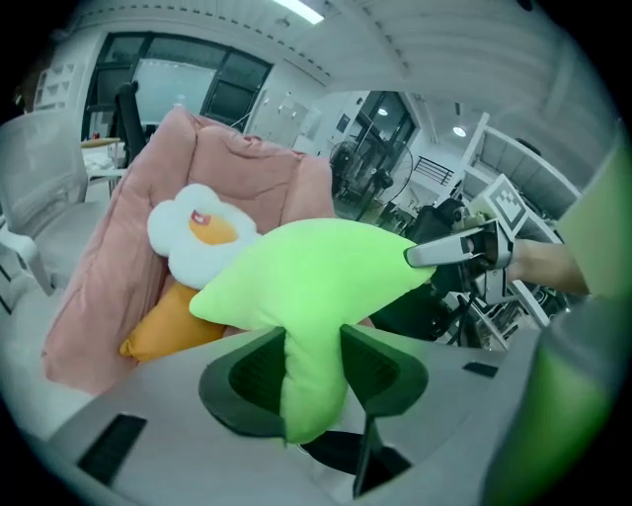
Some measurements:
The 3D distance between the spot at (x=279, y=132) and the spot at (x=220, y=199) comes to 282.3 cm.
Between the spot at (x=279, y=132) and the spot at (x=197, y=185), the more distant from the lens is the spot at (x=279, y=132).
Depth-wise, of the spot at (x=220, y=199) and the spot at (x=396, y=315), the nearer is the spot at (x=220, y=199).
The Euclidean distance from the spot at (x=396, y=315) to the spot at (x=348, y=120) measures 452.1 cm.
The z-distance from the camera to the spot at (x=348, y=120) is 303.7 cm.
A straight line from the spot at (x=253, y=132) to the spot at (x=205, y=131) would be 258.5 cm long.
